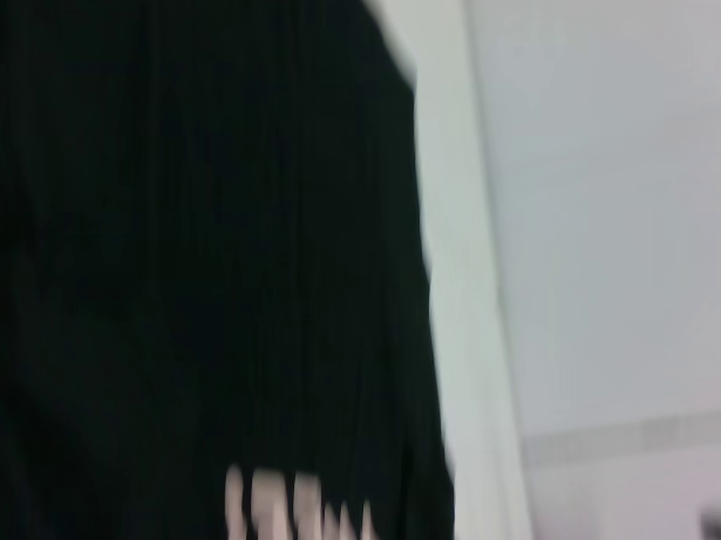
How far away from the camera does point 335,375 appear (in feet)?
1.435

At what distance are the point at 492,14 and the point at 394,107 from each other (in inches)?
23.82

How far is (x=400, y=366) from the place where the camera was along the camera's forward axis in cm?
54.2

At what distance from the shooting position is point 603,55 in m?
1.086

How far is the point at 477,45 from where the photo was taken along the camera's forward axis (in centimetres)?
118.4

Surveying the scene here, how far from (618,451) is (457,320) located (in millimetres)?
321

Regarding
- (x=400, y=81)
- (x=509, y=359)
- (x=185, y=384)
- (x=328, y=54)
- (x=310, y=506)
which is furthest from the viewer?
(x=509, y=359)

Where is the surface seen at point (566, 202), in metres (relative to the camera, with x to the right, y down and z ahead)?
(0.302, -0.100, 1.053)

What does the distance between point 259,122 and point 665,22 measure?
2.835ft

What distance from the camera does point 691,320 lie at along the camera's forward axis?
93.5 centimetres

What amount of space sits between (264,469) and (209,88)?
0.624ft

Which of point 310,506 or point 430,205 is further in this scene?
point 430,205

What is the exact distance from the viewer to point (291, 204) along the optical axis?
42.8cm

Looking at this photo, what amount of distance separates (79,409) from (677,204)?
3.026ft

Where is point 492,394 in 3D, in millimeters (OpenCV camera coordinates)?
(161, 152, 871)

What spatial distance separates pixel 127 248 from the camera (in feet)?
0.904

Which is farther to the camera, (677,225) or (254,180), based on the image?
(677,225)

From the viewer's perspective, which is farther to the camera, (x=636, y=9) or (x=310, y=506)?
(x=636, y=9)

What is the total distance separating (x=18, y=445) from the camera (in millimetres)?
212

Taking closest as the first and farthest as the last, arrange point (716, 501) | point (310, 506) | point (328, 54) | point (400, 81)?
point (310, 506) < point (328, 54) < point (400, 81) < point (716, 501)

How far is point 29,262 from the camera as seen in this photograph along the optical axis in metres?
0.229

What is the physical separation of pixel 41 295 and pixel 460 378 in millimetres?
558

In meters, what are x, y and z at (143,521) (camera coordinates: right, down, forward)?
(-0.077, 0.089, 0.254)
